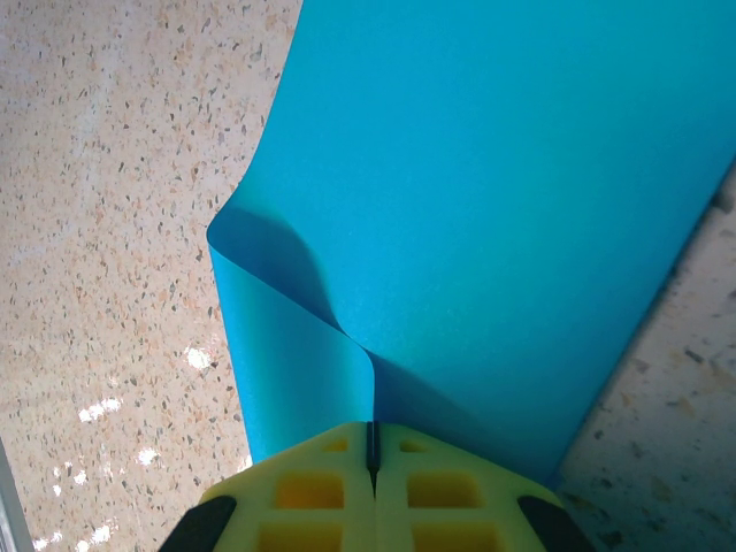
Is pixel column 116, row 86 nearer to the point the photo was taken from than pixel column 602, row 27?
No.
How far from pixel column 336, row 270 is pixel column 602, row 27? [meters] A rough figure will do.
About 0.07 m.
Next, the distance between pixel column 51, row 435 and pixel column 257, row 53. [meters] A rough figure will do.
Just about 0.20 m.
